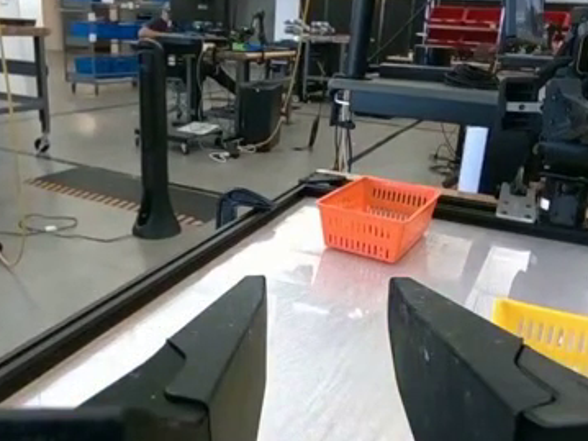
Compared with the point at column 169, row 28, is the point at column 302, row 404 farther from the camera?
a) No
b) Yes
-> a
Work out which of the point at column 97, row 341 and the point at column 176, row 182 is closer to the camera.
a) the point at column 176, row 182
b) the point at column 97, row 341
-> b
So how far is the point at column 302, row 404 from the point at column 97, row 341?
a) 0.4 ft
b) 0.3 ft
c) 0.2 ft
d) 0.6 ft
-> d
